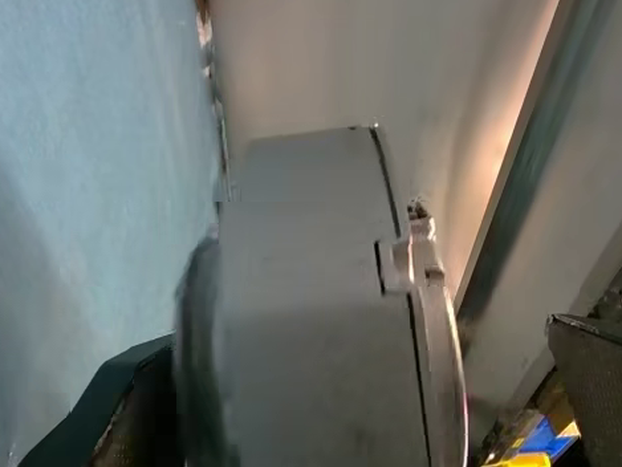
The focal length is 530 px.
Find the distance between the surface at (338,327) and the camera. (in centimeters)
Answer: 6.7 centimeters
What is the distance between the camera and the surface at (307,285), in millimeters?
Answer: 70 millimeters
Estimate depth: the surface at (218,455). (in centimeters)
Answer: 7.9 centimeters
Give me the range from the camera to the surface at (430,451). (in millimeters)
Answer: 66 millimeters
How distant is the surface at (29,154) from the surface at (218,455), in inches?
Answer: 4.2 inches
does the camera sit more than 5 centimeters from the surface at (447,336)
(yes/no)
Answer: yes
